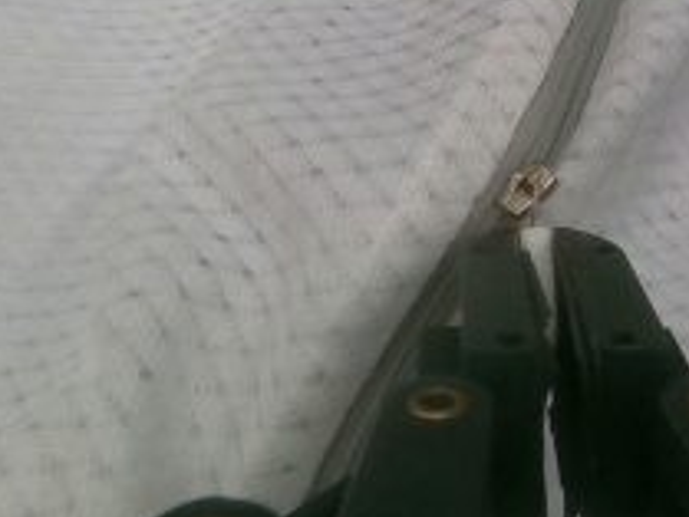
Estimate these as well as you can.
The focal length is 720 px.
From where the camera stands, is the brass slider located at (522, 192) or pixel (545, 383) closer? Looks like pixel (545, 383).
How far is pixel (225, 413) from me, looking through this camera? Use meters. Close to 0.117 m.
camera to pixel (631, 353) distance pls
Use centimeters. Pixel (631, 353) sits about 7.0 cm away.
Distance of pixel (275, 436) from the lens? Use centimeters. Roughly 11.2 cm from the viewpoint.
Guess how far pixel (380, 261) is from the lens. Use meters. 0.111 m or so.
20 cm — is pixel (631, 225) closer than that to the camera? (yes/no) Yes.
